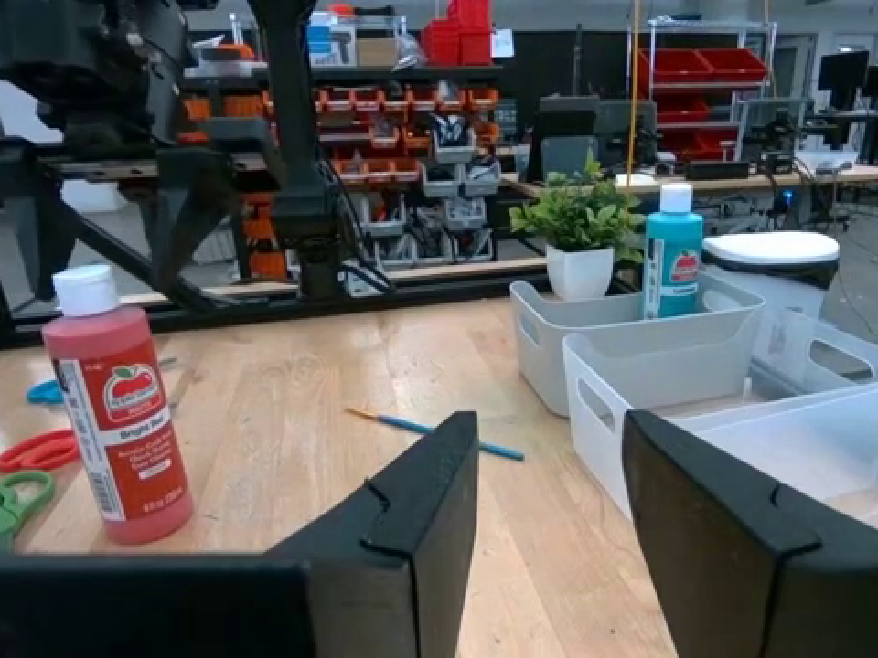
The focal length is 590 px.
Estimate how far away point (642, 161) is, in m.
2.980
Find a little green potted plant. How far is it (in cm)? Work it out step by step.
Location: (584, 218)
Edges: (545, 187), (613, 265)
Span in the image = √((613 − 545)² + (265 − 187)²) = 103 px
Physical span ≈ 12.9 cm
Depth = focal length × physical span ÷ span in the image = 590 × 12.9 ÷ 103 = 73.9 cm
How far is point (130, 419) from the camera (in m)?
0.325
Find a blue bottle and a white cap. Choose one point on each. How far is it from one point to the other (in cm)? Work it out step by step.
Blue bottle: at (674, 225), depth ≈ 51.5 cm
White cap: at (83, 284), depth ≈ 30.7 cm
Offset in the image plane ≈ 38.0 cm
Depth offset = 51.5 − 30.7 = 20.8 cm
Straight-line distance = √(offset in the image plane² + depth offset²) = √(38.0² + 20.8²) = 43.3 cm
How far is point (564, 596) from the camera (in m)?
0.307
